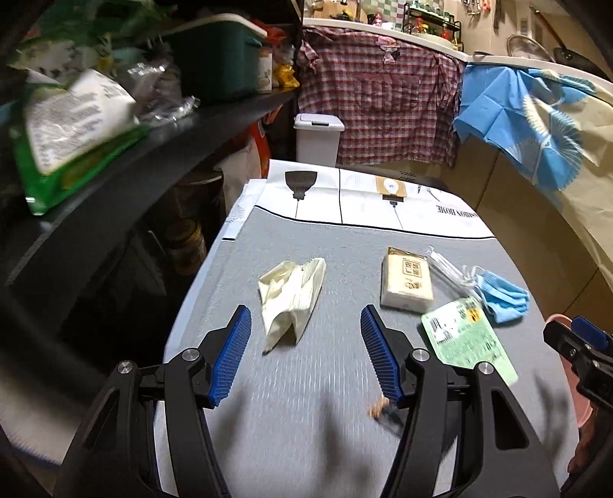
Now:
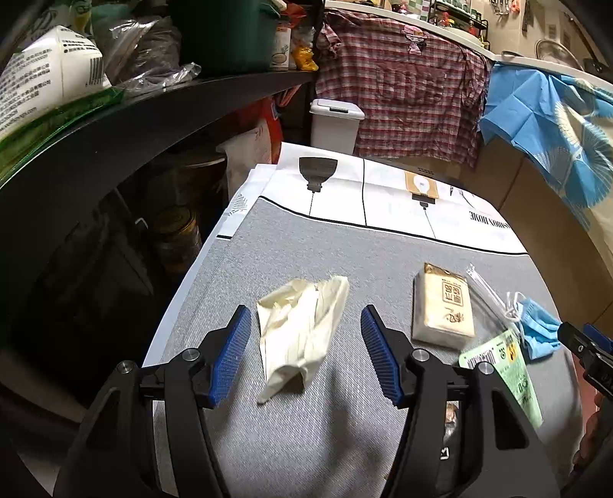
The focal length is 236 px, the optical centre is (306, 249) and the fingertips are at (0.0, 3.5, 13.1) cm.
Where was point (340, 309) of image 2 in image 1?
[319, 279]
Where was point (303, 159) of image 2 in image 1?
[288, 173]
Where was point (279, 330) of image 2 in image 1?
[276, 298]
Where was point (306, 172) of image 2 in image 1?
[291, 183]
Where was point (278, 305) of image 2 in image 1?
[274, 281]
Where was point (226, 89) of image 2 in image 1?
[223, 119]
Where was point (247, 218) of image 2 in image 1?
[246, 223]
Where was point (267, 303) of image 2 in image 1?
[266, 280]
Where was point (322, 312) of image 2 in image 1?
[305, 280]
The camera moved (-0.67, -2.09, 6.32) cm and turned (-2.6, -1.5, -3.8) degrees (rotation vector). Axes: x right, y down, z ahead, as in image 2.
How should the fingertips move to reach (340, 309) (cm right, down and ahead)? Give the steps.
Match in image 1: (319, 279)
Lens distortion: small
Corrected for the turn = (319, 279) rotated by (2.6, 1.5, 3.8) degrees = (323, 269)
Disparity in y = 269 − 309 = -40 px
Pixels from centre = 269 − 249 = 20 px
Depth = (focal length × move down − pixels from centre × move ahead) / disparity = (236 × (-2.09) − 20 × 6.32) / (-40) = (-493.24 − 126.4) / (-40) = -619.64 / (-40) = 15.5 cm
Right of the camera ≈ 2.2 cm
Down from the camera ≈ 4.1 cm
From the fingertips = (right, down, depth) − fingertips = (2.2, 4.1, 15.5) − (0.0, 3.5, 13.1) = (2.2, 0.6, 2.4) cm
Between the fingers? no
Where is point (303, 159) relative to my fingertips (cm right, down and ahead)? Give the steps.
Match in image 1: (288, 173)
Lens distortion: small
Corrected for the turn = (288, 173) rotated by (2.6, 1.5, 3.8) degrees = (299, 160)
Disparity in x = 299 − 303 = -4 px, too small to triangulate
Depth by eye ≈ 33.0 cm
Right of the camera ≈ -0.5 cm
Down from the camera ≈ -13.3 cm
From the fingertips = (right, down, depth) − fingertips = (-0.5, -13.3, 33.0) − (0.0, 3.5, 13.1) = (-0.5, -16.8, 19.9) cm
Between the fingers? no
